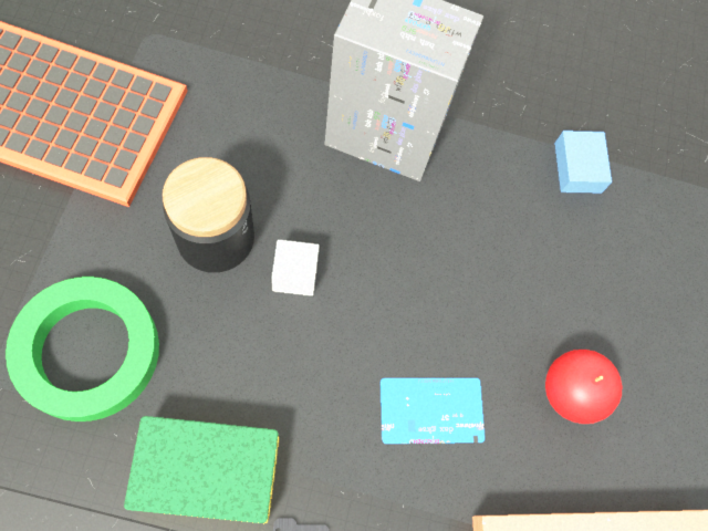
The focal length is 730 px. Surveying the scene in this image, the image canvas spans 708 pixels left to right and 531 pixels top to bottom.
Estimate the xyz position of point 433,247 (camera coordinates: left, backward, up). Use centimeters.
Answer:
(-7.2, -66.4, 1.7)

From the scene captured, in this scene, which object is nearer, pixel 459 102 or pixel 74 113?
pixel 74 113

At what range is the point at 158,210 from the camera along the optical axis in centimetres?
65.4

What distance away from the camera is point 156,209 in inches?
25.77

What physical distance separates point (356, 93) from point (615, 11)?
355 mm

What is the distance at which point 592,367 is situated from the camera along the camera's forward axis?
58.1cm

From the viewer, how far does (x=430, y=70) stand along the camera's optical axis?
0.532 metres

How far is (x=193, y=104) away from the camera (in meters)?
0.694

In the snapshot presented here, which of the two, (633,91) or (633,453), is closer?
(633,453)

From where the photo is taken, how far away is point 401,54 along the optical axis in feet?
1.752

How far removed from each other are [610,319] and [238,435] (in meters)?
0.344

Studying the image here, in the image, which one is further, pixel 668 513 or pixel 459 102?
pixel 459 102

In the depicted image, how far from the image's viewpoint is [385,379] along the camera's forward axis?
0.618 meters

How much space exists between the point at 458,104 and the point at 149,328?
365 mm

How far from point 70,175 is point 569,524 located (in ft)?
1.672

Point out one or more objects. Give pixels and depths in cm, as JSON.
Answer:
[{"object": "sponge", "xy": [202, 469], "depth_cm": 54.4}, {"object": "box", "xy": [396, 79], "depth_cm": 55.6}, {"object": "jar", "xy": [209, 214], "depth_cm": 55.4}]

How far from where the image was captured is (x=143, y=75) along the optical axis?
0.684 metres

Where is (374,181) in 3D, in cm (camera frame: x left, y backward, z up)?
(-1.9, -68.2, 7.8)
